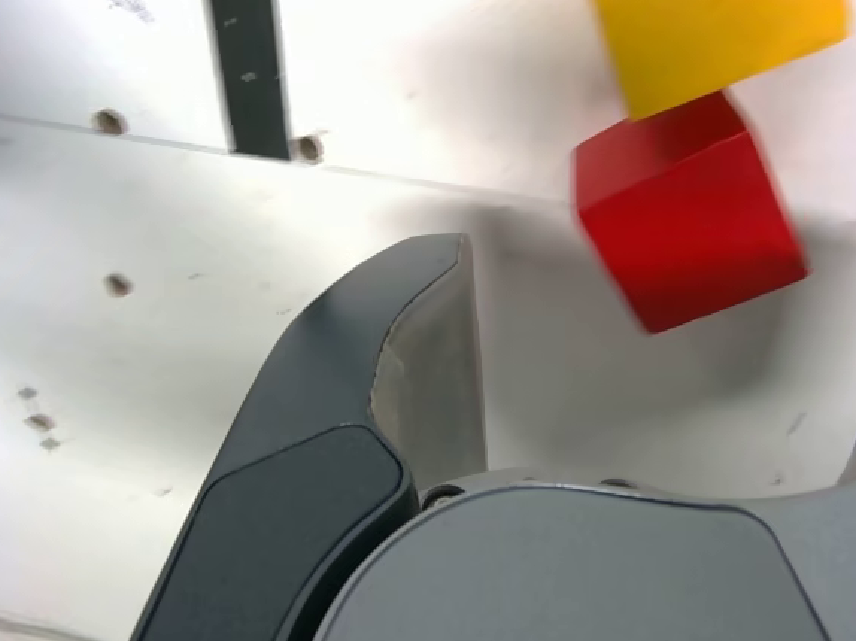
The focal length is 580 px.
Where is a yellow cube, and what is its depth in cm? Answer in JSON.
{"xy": [715, 9], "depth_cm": 10.2}
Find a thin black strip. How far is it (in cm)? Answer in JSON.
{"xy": [242, 39], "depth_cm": 15.9}
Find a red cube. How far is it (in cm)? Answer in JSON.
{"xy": [688, 212], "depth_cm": 12.5}
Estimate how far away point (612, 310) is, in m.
0.192
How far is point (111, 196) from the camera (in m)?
0.197
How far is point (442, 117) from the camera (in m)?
0.163
